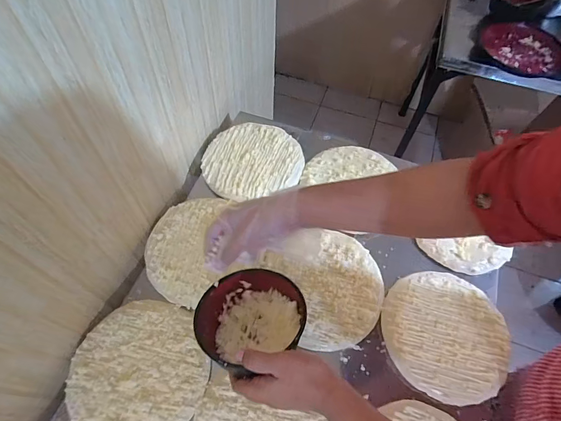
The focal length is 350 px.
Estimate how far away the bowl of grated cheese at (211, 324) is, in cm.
47.9
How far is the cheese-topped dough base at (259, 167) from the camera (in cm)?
72.7
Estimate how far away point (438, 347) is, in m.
0.558
